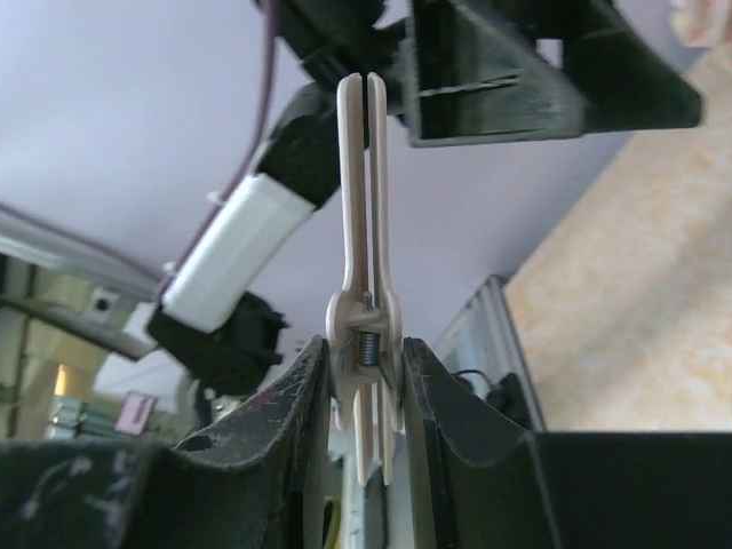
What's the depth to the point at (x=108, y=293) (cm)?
82.3 centimetres
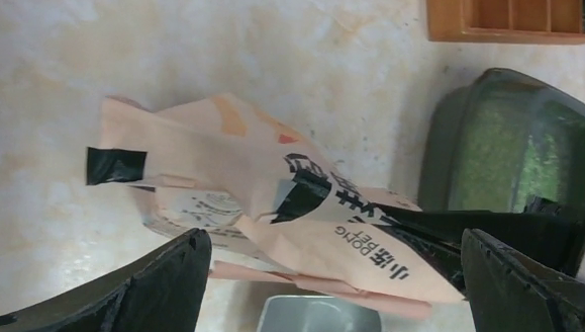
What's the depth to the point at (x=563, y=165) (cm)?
60.3 centimetres
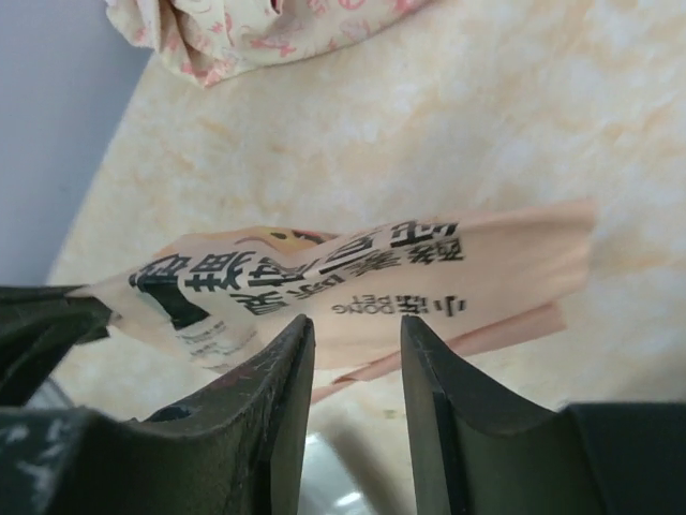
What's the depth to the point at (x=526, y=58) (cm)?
35.7 centimetres
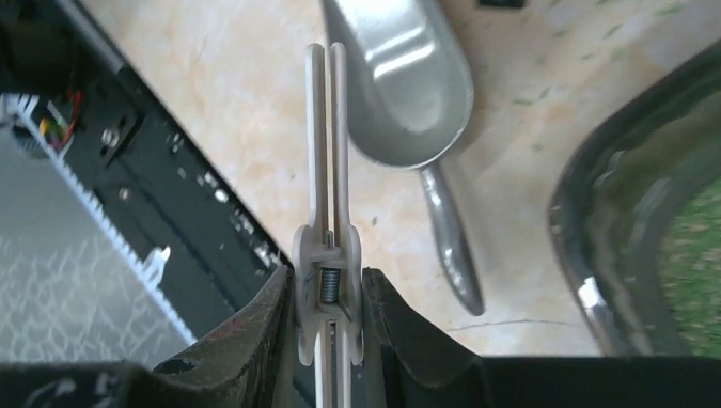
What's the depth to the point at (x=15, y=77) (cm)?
34.9 centimetres
